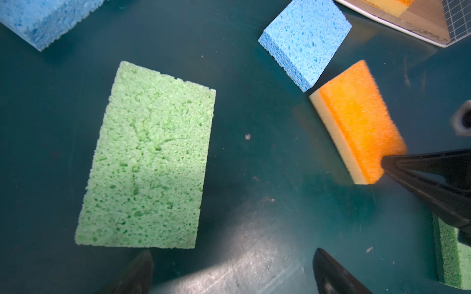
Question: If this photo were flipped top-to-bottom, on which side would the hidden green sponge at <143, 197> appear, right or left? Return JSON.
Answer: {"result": "left"}

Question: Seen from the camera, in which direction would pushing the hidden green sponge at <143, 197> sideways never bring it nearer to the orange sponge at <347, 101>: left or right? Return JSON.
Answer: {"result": "left"}

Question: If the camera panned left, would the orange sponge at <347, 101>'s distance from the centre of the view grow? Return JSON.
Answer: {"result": "yes"}

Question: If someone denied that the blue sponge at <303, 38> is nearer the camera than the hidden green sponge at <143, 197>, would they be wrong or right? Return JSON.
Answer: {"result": "right"}

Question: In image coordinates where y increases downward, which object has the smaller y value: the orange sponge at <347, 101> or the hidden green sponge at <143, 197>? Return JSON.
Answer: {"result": "the orange sponge"}

